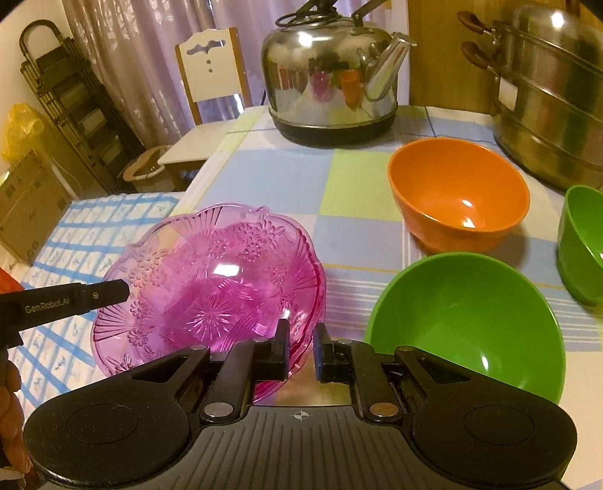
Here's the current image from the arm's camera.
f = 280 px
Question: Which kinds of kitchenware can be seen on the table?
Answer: Bowls, a kettle and a steamer pot

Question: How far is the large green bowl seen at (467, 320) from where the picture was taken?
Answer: Roughly 19.6 centimeters

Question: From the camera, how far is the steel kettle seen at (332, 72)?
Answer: Roughly 32.0 centimeters

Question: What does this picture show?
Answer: A black gripper reaches over a table with a checked cloth that holds colourful bowls, a shiny kettle and a metal pot, with a chair and curtains behind.

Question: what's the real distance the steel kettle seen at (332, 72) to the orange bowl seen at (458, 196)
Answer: Roughly 23.2 centimeters

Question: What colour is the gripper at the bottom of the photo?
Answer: Black

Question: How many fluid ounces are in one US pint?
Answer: One US pint is 16 US fluid ounces.

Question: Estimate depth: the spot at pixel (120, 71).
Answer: Roughly 124.1 centimeters

